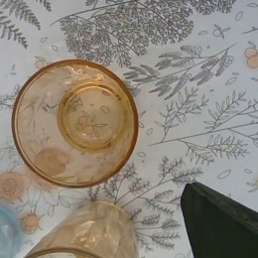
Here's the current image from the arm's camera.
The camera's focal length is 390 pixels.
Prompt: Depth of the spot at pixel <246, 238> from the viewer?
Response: 0.103 metres

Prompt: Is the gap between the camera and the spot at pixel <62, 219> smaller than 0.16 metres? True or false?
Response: false

